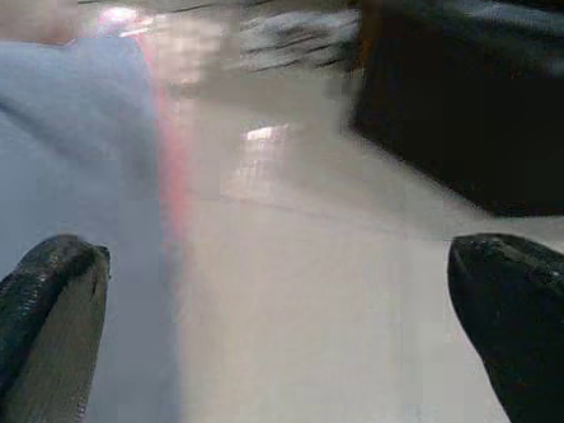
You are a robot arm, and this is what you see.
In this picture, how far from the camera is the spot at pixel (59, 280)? ~7.6 cm
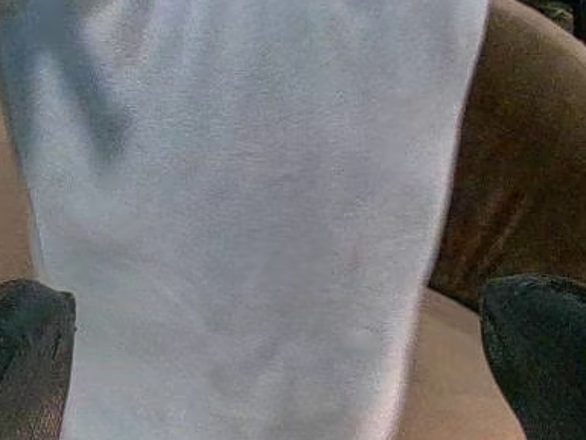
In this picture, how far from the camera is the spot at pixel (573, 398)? ~8.2 cm
